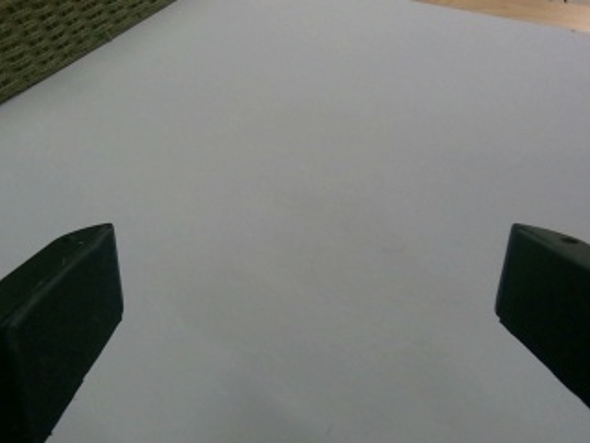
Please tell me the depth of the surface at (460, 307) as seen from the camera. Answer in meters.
Looks like 0.218 m.
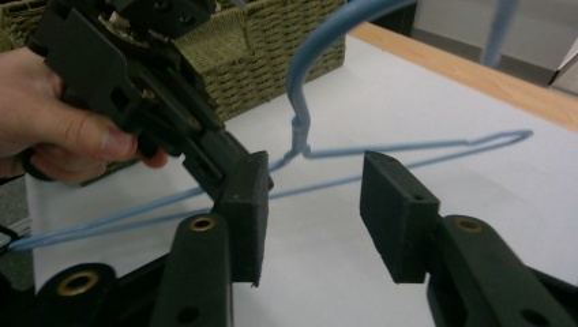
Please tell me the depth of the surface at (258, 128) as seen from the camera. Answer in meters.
Looks like 0.357 m.
